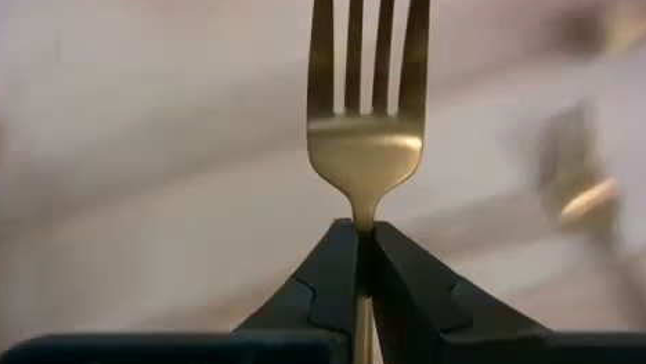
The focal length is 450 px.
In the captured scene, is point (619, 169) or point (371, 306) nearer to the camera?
point (371, 306)

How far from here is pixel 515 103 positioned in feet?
0.698

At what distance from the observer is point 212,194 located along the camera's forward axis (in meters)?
0.203

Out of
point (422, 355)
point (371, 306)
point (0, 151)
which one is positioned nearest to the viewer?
point (422, 355)

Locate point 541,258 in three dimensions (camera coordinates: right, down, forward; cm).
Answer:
(10.3, 3.6, 21.2)

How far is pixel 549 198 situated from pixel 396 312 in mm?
163

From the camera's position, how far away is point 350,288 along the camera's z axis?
0.071 meters

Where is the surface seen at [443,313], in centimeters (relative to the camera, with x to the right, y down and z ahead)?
(1.7, 1.8, 6.4)

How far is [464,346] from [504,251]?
171 millimetres

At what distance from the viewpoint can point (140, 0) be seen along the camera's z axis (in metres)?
0.203

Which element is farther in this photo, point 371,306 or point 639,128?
point 639,128

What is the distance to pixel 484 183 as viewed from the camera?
211 mm

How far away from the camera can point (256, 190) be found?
205mm

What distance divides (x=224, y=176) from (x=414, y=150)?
0.122 meters

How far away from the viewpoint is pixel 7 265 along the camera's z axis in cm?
19.7

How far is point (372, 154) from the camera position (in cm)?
10.2

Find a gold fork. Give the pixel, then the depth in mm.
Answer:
(360, 119), 101 mm
